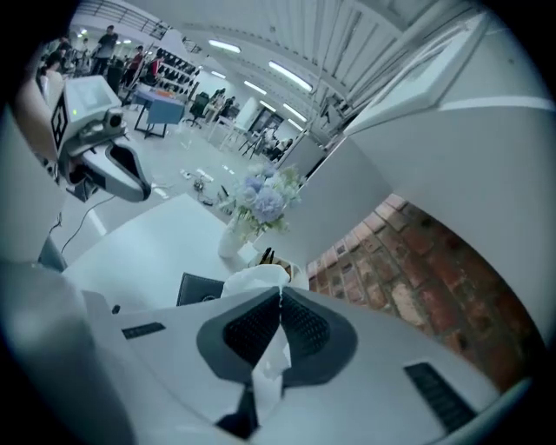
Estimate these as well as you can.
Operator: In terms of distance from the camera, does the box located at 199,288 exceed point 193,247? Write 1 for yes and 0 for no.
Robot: 0
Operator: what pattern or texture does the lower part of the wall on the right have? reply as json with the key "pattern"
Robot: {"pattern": "brick"}
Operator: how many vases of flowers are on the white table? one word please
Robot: one
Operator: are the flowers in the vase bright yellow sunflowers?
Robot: no, they're pale purple and white
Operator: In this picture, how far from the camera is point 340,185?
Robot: About 36.4 centimeters
